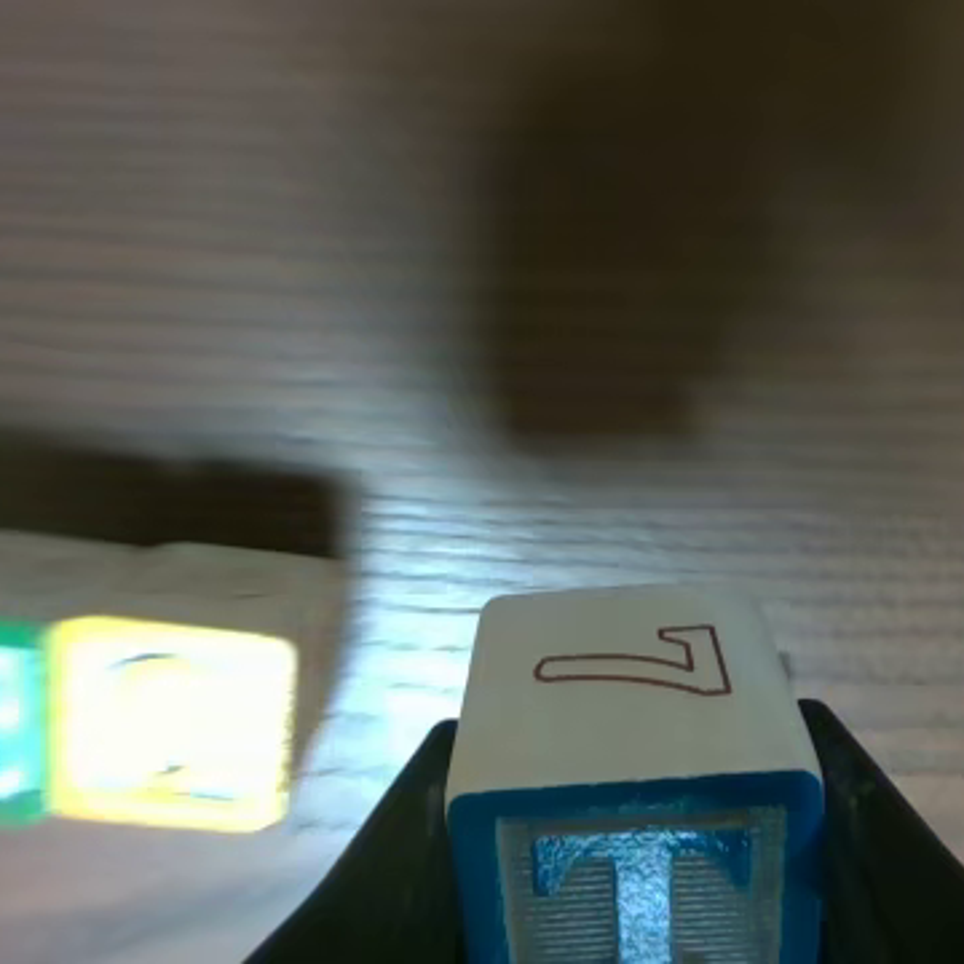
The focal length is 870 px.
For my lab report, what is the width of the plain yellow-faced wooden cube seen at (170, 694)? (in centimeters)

3.2cm

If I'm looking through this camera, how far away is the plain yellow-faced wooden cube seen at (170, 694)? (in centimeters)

11.3cm

